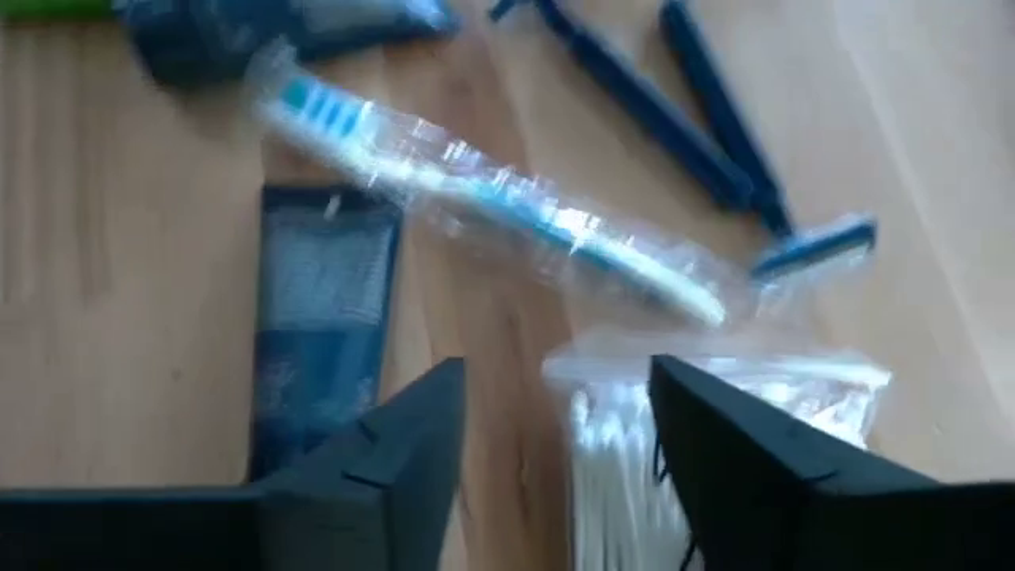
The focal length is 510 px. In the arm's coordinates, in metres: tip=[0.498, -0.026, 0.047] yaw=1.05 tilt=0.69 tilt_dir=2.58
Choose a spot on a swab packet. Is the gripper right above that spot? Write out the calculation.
Swab packet: pixel (617, 460)
Where the gripper would land: (547, 397)
Error right in the picture ~ 0.017 m
Error up in the picture ~ -0.018 m
Picture right, in the arm's axes = (cos(yaw), sin(yaw)) = (cos(1.05), sin(1.05)) = (0.498, 0.867)
Picture up, in the arm's axes = (-sin(yaw), cos(yaw)) = (-0.867, 0.498)
Move = error right * picture right + error up * picture up = 0.017 * (0.498, 0.867) + (-0.018) * (-0.867, 0.498) = (0.024, 0.006) m
Goal = tip + move = (0.498, -0.026) + (0.024, 0.006) = (0.522, -0.020) m
Distance to move = sqrt(0.024**2 + 0.006**2) = 0.025 m
Lined up (within 0.02 m)? 0.025 >= 0.02, so no
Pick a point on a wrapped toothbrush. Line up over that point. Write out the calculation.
Wrapped toothbrush: pixel (508, 206)
Where the gripper would land: (547, 397)
Error right in the picture ~ -0.012 m
Error up in the picture ~ 0.059 m
Picture right, in the arm's axes = (cos(yaw), sin(yaw)) = (cos(1.05), sin(1.05)) = (0.498, 0.867)
Picture up, in the arm's axes = (-sin(yaw), cos(yaw)) = (-0.867, 0.498)
Move = error right * picture right + error up * picture up = -0.012 * (0.498, 0.867) + 0.059 * (-0.867, 0.498) = (-0.057, 0.019) m
Goal = tip + move = (0.498, -0.026) + (-0.057, 0.019) = (0.441, -0.007) m
Distance to move = sqrt((-0.057)**2 + 0.019**2) = 0.060 m
Lined up before the move (within 0.02 m)? 0.060 >= 0.02, so no
